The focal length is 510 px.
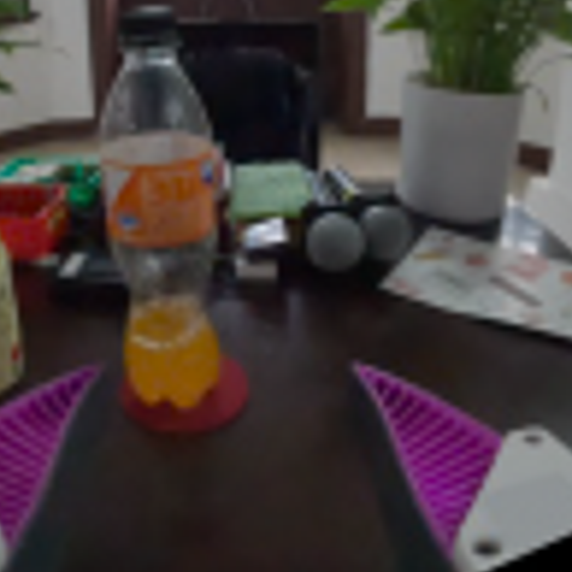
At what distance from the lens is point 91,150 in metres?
3.179

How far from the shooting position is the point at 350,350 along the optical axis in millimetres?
403

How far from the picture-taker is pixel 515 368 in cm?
37.6

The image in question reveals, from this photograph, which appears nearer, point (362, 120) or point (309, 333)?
point (309, 333)

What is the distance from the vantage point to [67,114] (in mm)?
3243

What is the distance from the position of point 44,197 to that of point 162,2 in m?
3.294

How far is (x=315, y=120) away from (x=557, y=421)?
87.4cm

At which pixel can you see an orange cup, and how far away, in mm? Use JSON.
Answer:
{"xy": [173, 362], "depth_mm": 324}

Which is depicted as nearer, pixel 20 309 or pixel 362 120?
pixel 20 309

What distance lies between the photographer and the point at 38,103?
3.159m

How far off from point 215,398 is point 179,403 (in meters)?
0.025

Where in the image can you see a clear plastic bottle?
[156, 209]

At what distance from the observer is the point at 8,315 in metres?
0.318

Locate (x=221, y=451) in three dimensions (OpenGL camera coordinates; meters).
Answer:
(-0.037, -0.105, -0.310)

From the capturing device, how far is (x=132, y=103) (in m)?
0.244

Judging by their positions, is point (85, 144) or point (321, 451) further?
point (85, 144)

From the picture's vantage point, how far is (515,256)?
524 mm

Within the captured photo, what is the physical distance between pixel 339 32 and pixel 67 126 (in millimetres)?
2063

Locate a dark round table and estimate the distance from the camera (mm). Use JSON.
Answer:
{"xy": [209, 527], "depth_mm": 260}

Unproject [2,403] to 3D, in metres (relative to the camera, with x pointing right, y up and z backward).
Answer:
(-0.194, -0.094, -0.320)
